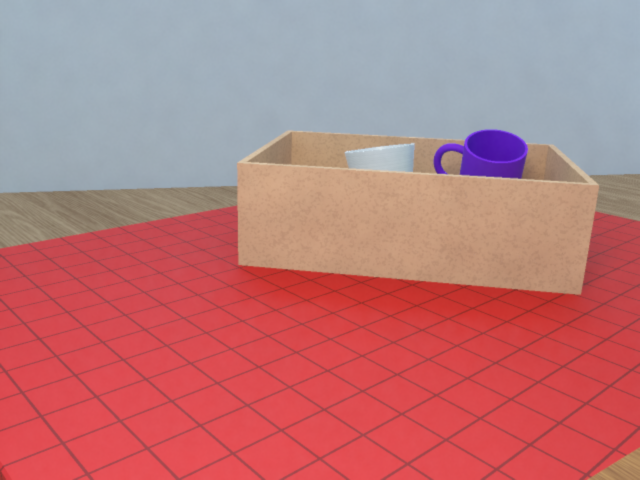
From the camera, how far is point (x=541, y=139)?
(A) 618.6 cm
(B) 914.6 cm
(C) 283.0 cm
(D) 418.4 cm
D
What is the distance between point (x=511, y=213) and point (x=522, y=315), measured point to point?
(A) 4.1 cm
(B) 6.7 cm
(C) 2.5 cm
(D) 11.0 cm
D
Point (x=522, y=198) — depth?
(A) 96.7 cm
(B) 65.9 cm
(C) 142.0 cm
B
